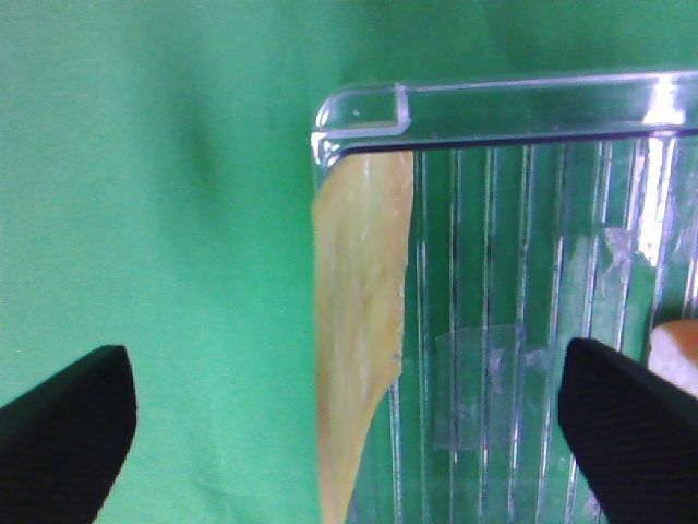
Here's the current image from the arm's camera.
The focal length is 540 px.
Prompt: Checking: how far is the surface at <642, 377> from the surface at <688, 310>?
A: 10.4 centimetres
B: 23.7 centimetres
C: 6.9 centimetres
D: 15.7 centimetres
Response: A: 10.4 centimetres

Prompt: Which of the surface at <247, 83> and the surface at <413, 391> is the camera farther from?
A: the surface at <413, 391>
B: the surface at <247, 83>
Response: A: the surface at <413, 391>

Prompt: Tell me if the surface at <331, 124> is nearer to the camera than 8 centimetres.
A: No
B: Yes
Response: A: No

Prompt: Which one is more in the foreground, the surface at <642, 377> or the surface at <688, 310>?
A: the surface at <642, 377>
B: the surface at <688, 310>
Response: A: the surface at <642, 377>

